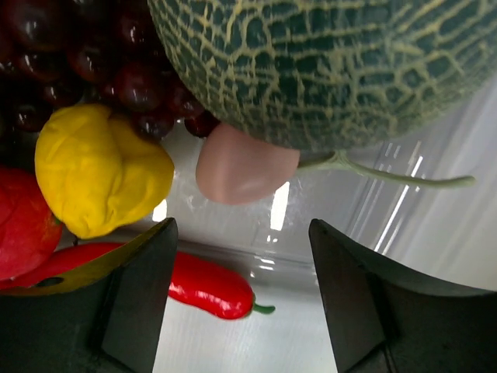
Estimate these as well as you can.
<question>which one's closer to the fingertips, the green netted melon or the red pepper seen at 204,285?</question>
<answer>the red pepper</answer>
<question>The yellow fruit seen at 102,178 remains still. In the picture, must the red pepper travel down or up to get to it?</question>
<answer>up</answer>
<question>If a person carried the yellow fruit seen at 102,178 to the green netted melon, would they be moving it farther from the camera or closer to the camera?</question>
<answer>closer</answer>
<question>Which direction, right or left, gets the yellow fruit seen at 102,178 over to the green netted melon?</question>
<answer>right</answer>
